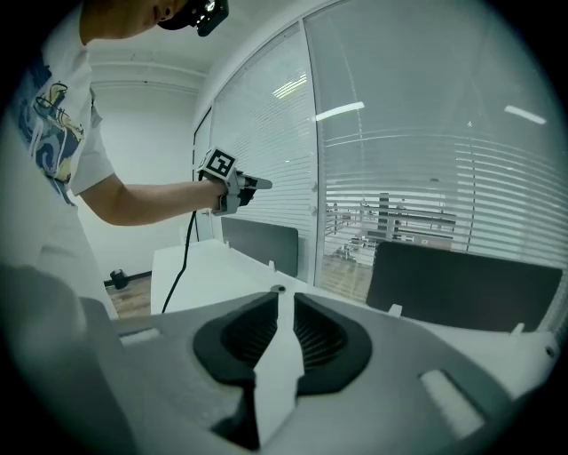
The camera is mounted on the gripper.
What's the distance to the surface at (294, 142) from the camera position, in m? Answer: approximately 0.532 m
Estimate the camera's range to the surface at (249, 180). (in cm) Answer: approximately 33.5 cm
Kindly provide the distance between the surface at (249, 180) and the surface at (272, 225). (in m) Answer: approximately 0.332 m
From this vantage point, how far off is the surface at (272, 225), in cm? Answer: approximately 64.5 cm
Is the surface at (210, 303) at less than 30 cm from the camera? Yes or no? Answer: no
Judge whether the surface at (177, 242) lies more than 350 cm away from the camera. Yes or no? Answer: no
